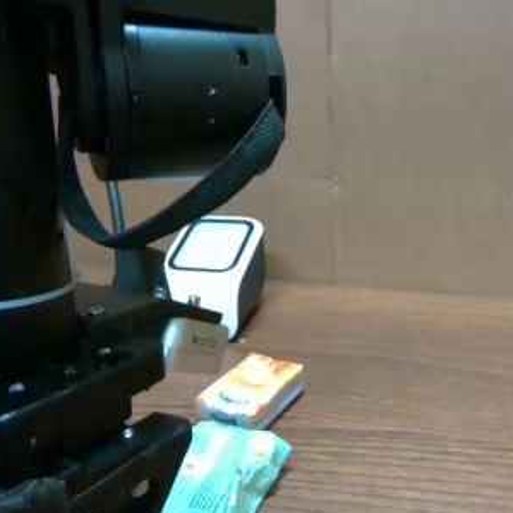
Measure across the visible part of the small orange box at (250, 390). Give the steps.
True size ~ 6.4 cm
Opposite edges: (211, 383), (294, 399)
Size in pixels = sqrt((294 - 211)**2 + (399 - 383)**2) = 85 px
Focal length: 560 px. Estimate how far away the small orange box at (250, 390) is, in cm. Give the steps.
Depth = focal length * true size / size in pixels = 560 * 6.4 / 85 = 42.2 cm
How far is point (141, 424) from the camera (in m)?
0.188
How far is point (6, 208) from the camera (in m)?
0.154
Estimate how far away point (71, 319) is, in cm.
18.3
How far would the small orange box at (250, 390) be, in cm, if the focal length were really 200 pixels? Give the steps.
Depth = focal length * true size / size in pixels = 200 * 6.4 / 85 = 15.1 cm
